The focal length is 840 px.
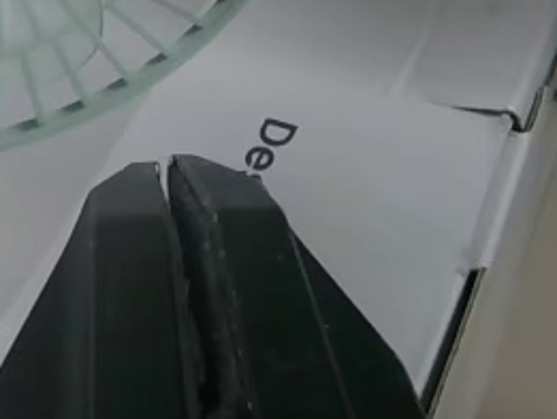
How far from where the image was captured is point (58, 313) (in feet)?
0.231

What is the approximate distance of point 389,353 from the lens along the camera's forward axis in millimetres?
71

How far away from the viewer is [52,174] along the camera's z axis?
0.355ft

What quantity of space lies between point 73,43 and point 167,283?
59 millimetres

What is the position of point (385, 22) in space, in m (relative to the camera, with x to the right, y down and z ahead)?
(0.014, -0.025, 0.117)

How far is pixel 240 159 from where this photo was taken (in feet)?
0.352

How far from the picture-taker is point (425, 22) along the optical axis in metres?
0.116

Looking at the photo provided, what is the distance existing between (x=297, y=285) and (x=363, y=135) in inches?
1.41

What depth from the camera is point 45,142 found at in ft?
0.365

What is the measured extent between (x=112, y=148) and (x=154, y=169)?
0.041 ft

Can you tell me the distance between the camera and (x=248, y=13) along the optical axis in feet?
0.395

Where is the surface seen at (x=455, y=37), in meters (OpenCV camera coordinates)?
(0.023, -0.023, 0.114)

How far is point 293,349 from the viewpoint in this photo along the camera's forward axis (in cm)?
6.8

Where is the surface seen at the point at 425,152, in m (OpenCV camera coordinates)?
(0.017, -0.007, 0.105)

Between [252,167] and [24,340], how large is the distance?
0.044 metres

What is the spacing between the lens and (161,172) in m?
0.107
